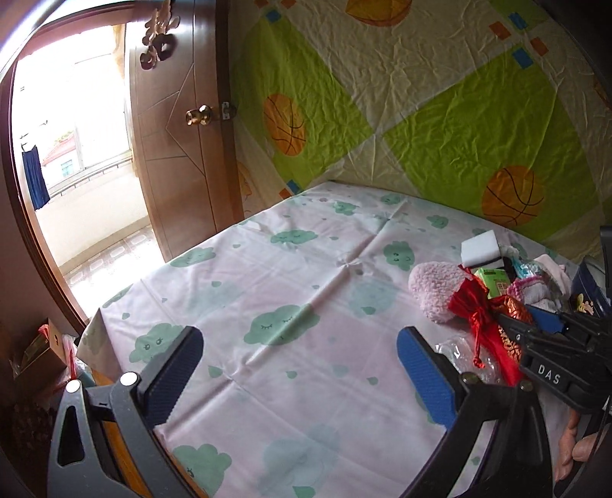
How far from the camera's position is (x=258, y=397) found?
15.1cm

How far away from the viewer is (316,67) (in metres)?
0.387

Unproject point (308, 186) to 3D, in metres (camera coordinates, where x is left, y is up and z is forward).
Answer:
(-0.026, 0.207, 0.618)

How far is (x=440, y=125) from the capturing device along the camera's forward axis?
32.6 cm

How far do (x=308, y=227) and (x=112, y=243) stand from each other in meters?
2.846

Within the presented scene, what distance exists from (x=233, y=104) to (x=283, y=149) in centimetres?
24.7

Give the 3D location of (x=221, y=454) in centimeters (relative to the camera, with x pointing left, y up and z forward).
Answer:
(5.2, -12.9, 11.0)

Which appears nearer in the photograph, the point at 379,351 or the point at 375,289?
the point at 379,351

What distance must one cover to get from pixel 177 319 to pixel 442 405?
23.3 centimetres

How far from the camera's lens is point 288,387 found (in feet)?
0.517

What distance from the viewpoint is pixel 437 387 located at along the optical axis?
0.067m

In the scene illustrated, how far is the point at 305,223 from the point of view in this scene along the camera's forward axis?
37.6 centimetres

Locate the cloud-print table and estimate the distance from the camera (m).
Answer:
(291, 276), 0.267 m

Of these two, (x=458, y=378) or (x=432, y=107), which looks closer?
(x=458, y=378)

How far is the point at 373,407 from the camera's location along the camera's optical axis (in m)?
0.140

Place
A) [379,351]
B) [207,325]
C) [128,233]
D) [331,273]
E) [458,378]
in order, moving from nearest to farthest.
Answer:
[458,378], [379,351], [207,325], [331,273], [128,233]

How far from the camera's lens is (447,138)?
33.3cm

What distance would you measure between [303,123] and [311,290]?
1.430 feet
